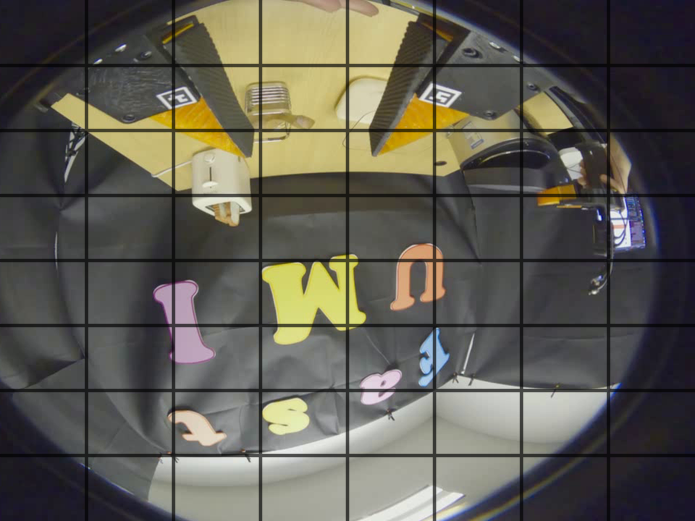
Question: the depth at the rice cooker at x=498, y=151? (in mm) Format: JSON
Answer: {"value_mm": 326}

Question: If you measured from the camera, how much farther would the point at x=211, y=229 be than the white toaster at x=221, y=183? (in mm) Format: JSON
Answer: {"value_mm": 194}

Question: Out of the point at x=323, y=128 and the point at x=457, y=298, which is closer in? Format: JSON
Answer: {"value": "point at x=323, y=128"}

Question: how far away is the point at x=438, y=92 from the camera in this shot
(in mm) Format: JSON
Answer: {"value_mm": 62}

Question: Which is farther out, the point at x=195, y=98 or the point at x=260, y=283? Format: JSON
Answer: {"value": "point at x=260, y=283"}

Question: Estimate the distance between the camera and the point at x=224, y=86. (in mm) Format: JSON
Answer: {"value_mm": 70}

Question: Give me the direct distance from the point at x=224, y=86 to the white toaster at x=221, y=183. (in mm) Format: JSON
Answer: {"value_mm": 462}

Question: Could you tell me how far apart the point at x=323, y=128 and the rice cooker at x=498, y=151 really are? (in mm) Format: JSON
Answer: {"value_mm": 393}

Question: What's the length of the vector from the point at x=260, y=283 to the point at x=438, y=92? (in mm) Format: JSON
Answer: {"value_mm": 736}

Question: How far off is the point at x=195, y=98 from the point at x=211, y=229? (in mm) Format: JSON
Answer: {"value_mm": 702}

